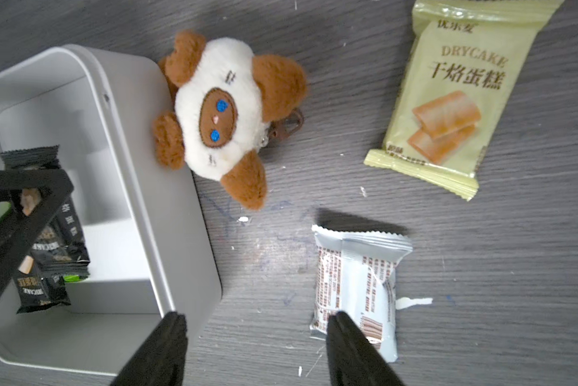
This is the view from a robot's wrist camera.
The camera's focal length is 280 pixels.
horizontal and vertical gripper correction for the plush toy @ (218, 109) = left: 1 inch; up: 2 inches
the plush toy @ (218, 109) forward distance from tips along the gripper's pointing direction = 3 inches
the white packet @ (355, 285) depth value = 6 inches
